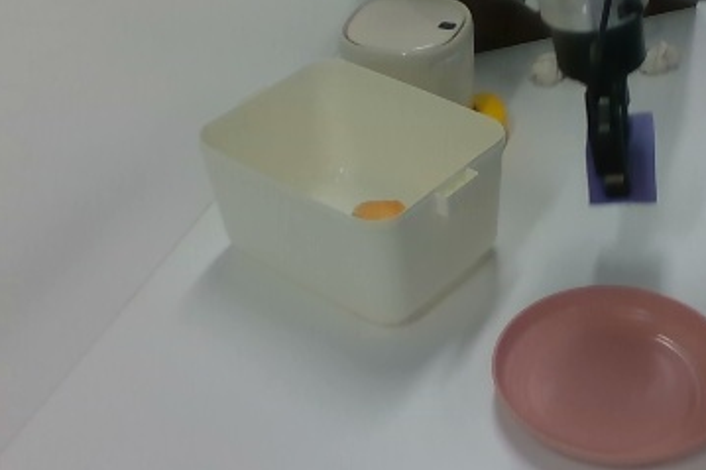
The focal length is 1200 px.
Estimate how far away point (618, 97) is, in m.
0.99
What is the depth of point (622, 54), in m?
0.95
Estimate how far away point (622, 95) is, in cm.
99.2
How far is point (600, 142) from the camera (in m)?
0.96
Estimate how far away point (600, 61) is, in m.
0.95
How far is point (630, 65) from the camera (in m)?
0.96
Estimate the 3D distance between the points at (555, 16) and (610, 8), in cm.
4.4
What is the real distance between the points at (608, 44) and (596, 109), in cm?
6.1
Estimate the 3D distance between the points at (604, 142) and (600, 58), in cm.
6.8
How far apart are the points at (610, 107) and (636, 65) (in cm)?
3.9
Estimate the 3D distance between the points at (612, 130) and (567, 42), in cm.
7.9
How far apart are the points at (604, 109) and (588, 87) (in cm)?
2.3
